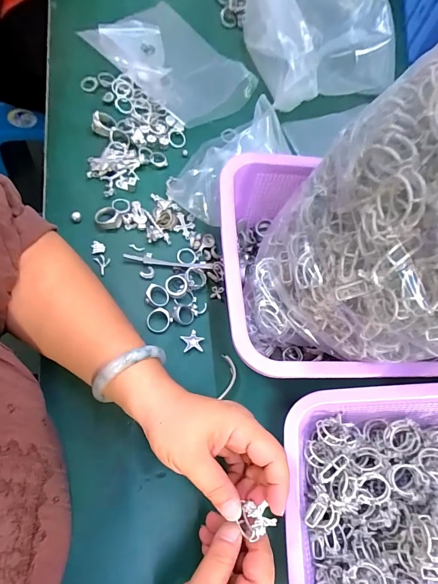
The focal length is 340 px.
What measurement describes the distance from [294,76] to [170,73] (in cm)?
15.0

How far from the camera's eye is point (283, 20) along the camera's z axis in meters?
0.551

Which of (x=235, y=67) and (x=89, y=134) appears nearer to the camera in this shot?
(x=89, y=134)

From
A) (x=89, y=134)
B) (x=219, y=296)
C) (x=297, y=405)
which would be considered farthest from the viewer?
(x=89, y=134)

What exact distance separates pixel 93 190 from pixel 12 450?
306mm

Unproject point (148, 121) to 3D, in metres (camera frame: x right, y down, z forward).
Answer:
(-0.088, -0.186, 0.473)

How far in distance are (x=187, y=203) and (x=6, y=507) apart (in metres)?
0.347

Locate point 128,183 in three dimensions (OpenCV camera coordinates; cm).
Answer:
(-10.6, -11.0, 42.8)

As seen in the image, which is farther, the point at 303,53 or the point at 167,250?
the point at 303,53

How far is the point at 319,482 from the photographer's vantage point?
257 mm

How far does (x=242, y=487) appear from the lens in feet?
0.778

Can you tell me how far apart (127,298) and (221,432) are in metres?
0.190

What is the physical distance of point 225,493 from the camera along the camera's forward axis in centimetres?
20.8

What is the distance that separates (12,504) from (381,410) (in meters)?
0.292

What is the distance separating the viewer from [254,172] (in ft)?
1.253

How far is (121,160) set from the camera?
1.432ft

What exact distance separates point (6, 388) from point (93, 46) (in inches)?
18.31

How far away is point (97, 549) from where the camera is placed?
9.63 inches

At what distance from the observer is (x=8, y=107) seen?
2.616ft

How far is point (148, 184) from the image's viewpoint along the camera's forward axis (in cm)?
43.5

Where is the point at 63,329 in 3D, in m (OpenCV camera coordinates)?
(-0.122, 0.032, 0.259)

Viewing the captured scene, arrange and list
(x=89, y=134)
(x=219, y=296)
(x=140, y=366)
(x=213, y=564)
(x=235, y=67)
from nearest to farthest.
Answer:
1. (x=213, y=564)
2. (x=140, y=366)
3. (x=219, y=296)
4. (x=89, y=134)
5. (x=235, y=67)

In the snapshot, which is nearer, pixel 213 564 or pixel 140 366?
pixel 213 564
